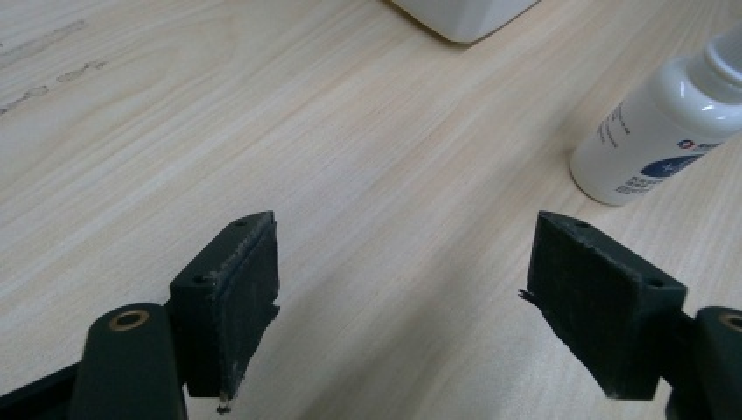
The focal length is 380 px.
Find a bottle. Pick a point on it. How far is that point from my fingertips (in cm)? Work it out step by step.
Where the fingertips would meet: pixel (405, 231), depth: about 11.2 cm
Bottle: pixel (665, 132), depth: about 11.6 cm
Forward = object depth - fingertip depth = 11.6 - 11.2 = 0.4 cm
Right of the fingertips: about 8.1 cm
Down from the fingertips: about -3.0 cm
Straight-line distance = sqrt(forward^2 + right^2 + down^2) = sqrt(0.4^2 + 8.1^2 + (-3.0)^2) = 8.6 cm
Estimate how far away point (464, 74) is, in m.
0.177
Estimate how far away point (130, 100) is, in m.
0.149
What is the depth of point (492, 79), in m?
0.178
